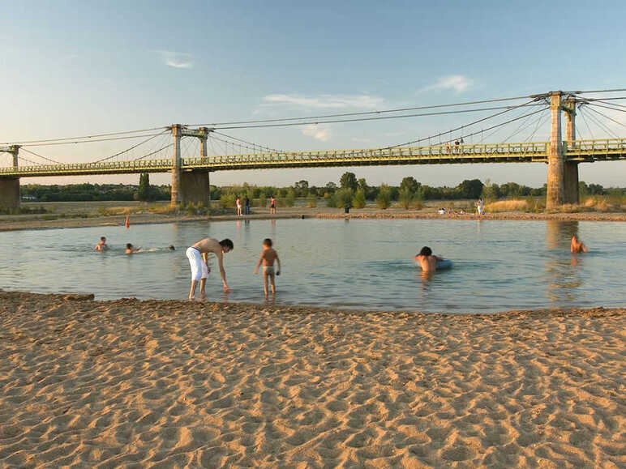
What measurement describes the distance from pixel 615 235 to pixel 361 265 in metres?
16.9

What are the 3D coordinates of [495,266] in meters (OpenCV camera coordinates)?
(5.72, 1.02, 16.70)

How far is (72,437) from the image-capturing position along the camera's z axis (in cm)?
441

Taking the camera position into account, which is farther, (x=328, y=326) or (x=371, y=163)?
(x=371, y=163)

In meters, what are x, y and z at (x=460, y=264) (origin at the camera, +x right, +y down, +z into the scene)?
(4.78, 0.98, 17.28)

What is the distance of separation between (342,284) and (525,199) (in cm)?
5132

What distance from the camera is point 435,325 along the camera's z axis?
8305 mm

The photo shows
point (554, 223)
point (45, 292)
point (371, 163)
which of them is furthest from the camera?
point (371, 163)

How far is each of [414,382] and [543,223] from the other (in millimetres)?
34755

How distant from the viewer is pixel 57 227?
1395 inches

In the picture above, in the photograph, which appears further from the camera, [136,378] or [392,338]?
[392,338]

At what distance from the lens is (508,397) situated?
202 inches

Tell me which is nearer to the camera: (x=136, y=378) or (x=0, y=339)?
(x=136, y=378)

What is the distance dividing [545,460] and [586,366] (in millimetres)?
2464

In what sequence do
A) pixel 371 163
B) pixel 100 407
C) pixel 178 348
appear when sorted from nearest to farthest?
pixel 100 407 → pixel 178 348 → pixel 371 163

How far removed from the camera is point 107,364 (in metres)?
6.33

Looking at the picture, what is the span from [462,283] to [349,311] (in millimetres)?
5119

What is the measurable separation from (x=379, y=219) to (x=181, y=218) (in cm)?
1719

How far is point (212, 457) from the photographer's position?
407cm

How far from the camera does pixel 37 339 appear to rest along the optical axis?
24.4ft

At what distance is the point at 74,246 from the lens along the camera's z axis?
2342 centimetres

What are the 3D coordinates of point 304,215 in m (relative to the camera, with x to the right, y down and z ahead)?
(-0.80, -1.74, 49.66)

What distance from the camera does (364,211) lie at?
2329 inches
